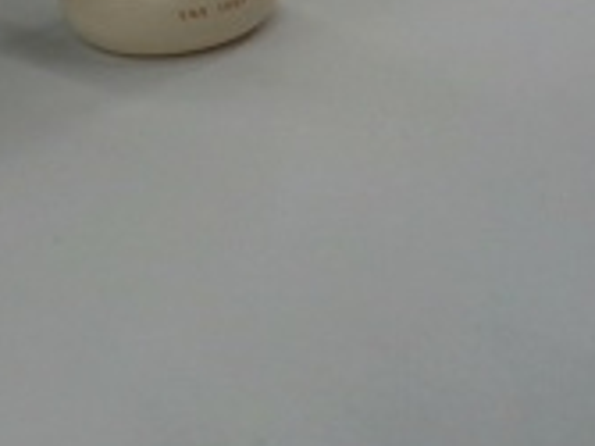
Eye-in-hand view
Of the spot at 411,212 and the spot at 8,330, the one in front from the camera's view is the spot at 8,330.
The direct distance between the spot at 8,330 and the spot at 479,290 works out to 4.9 inches.
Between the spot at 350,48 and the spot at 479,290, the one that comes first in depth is the spot at 479,290.
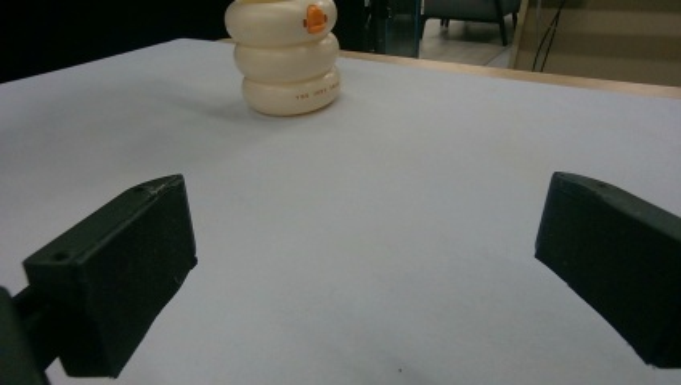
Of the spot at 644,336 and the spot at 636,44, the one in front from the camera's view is the spot at 644,336.
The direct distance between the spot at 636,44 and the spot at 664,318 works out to 59.8 inches.
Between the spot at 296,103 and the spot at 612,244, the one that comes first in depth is the spot at 612,244.
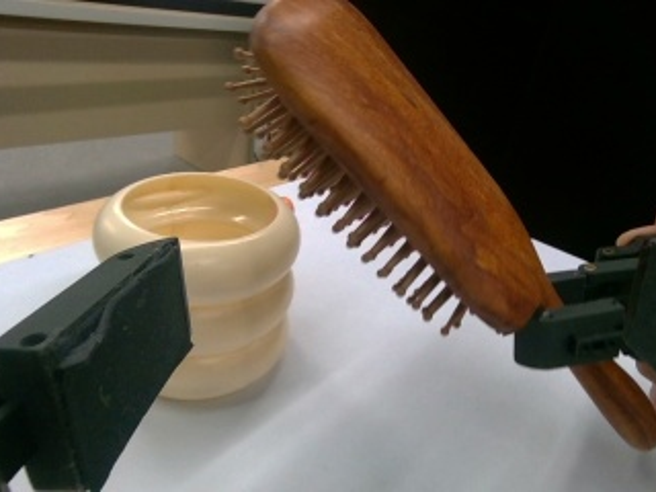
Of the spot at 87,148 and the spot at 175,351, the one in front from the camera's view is the spot at 175,351.
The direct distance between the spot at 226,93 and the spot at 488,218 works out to 68.6 inches.
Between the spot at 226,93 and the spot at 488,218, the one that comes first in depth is the spot at 488,218.
